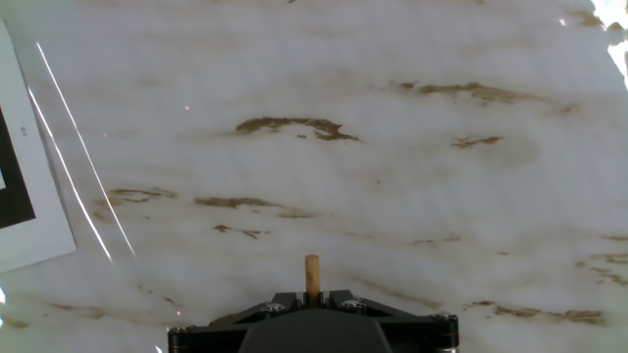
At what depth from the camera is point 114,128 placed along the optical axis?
0.392m

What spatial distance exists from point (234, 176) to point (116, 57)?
0.146 m

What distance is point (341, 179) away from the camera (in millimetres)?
397

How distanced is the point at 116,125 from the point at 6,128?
0.096 meters

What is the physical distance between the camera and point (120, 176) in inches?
15.46

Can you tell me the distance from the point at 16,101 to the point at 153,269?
0.190m

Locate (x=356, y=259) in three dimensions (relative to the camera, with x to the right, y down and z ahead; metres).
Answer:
(0.035, 0.069, 0.399)

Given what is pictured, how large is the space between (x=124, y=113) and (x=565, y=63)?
1.292 ft

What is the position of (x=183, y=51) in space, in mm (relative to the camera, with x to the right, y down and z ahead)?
(-118, -116, 391)

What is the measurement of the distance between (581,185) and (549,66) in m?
0.111

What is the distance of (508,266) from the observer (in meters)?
0.400

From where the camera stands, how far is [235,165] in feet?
1.295

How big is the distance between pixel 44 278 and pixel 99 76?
186 millimetres

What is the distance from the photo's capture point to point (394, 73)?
0.395 metres

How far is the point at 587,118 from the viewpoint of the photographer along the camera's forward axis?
0.398 metres

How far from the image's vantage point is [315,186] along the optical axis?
39.6 centimetres

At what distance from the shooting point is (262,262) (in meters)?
0.397

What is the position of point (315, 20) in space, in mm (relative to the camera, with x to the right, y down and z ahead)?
(-2, -144, 392)
